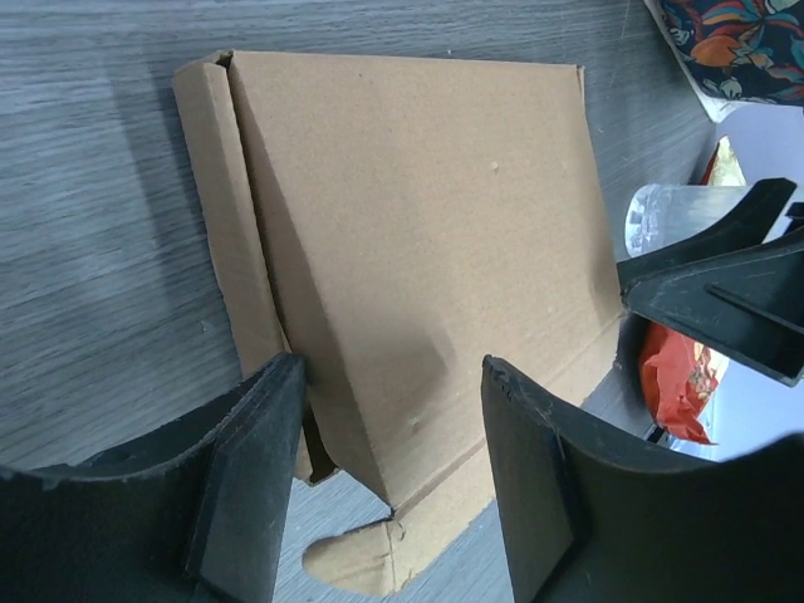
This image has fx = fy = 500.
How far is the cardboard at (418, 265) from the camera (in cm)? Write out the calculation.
Real size ~ 15.5 cm
Edges: (372, 57), (475, 515)
Size in pixels = sqrt((475 - 372)**2 + (515 - 57)**2) = 469 px
Depth = focal length * real size / size in pixels = 500 * 15.5 / 469 = 16.5 cm
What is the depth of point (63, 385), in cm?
13.9
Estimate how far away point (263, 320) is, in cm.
14.7
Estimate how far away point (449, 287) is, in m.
0.167
